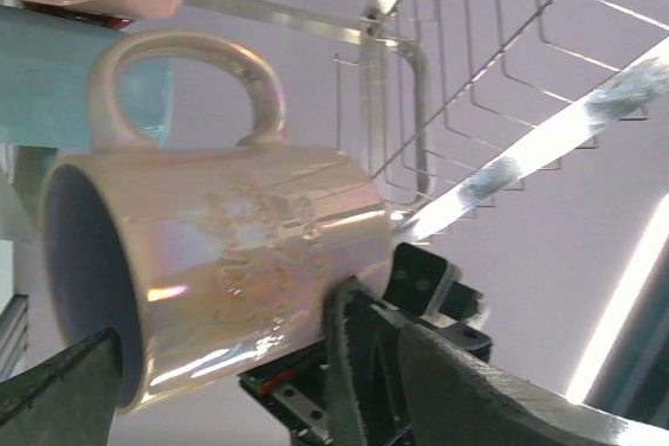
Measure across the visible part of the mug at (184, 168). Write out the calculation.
Real size ≈ 12.4 cm
Edge pixels: (135, 35), (258, 366)
Size in the image = √((258 − 135)² + (366 − 35)²) = 353 px
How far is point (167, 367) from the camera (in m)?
0.149
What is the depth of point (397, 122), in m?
0.660
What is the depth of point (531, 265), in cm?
79.8
